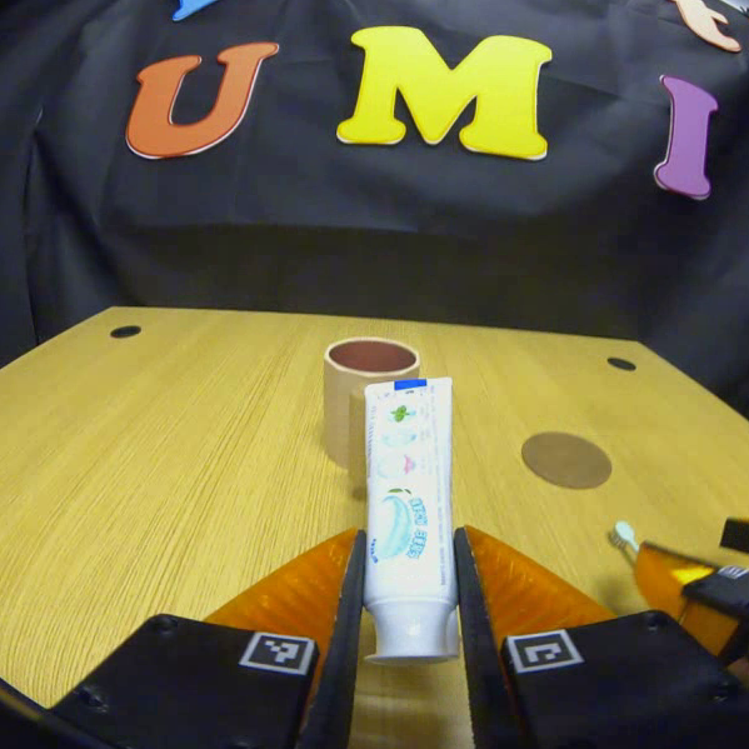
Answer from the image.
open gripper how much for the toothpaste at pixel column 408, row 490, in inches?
1.2 inches

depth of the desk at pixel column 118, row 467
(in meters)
0.256 meters

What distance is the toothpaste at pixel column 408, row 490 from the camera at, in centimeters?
14.0 centimeters

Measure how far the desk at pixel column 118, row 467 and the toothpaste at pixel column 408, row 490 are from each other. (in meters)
0.270 meters

